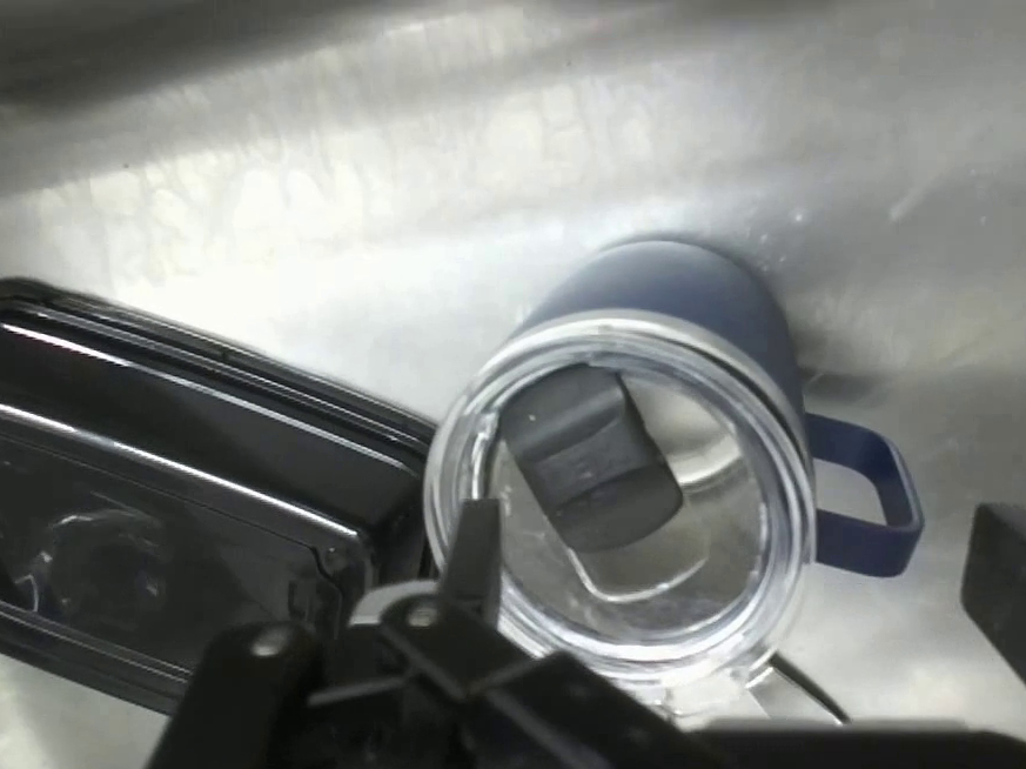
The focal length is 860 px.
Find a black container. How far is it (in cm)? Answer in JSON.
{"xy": [158, 505], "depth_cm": 28.7}
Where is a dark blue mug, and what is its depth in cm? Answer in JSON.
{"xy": [690, 282], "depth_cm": 22.6}
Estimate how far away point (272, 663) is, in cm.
10.3
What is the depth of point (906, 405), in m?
0.278
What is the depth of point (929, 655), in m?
0.309
